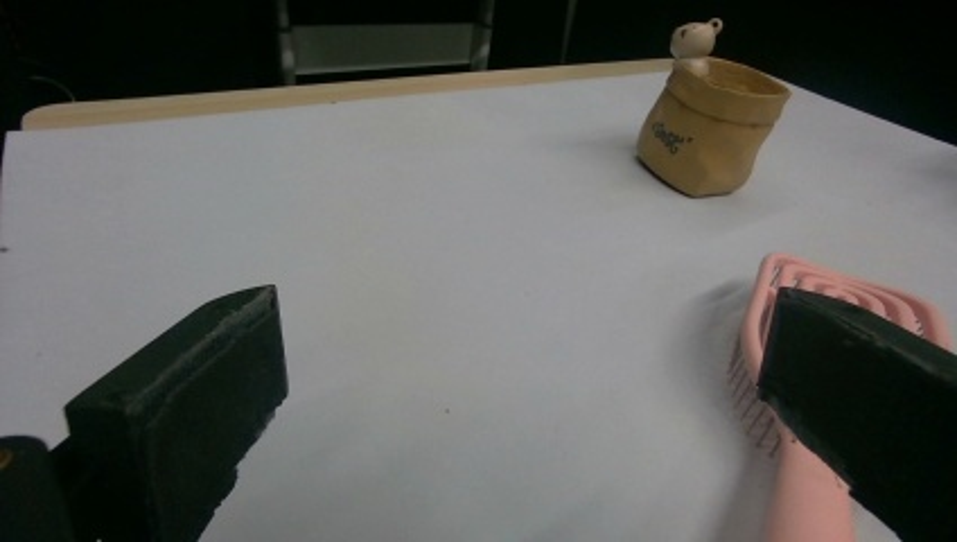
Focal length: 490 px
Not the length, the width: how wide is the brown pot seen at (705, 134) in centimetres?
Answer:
7.5 cm
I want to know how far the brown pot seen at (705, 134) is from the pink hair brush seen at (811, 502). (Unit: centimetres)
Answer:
24.5 cm
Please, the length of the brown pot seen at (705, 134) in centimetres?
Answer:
10.6 cm
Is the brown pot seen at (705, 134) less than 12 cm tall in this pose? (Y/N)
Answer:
Y
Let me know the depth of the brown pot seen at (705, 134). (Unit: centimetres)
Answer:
32.6 cm
